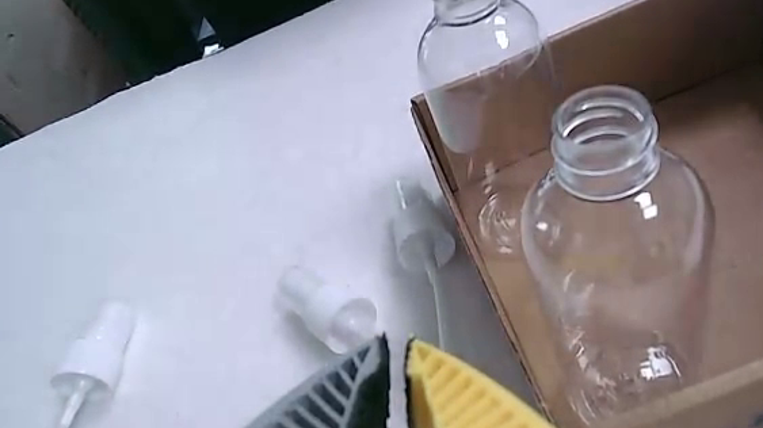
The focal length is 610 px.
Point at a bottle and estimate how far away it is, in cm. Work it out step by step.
Pixel: (485, 76)
Endpoints: (433, 119), (552, 77)
Apparent span = √((552 − 433)² + (119 − 77)²) = 126 px
Physical span ≈ 4.2 cm
Depth = focal length × physical span / apparent span = 610 × 4.2 / 126 = 20.3 cm
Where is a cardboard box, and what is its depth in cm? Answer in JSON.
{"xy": [746, 53], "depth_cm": 26.5}
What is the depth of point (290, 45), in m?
0.391
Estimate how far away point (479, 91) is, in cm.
19.2
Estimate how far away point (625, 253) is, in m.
0.128
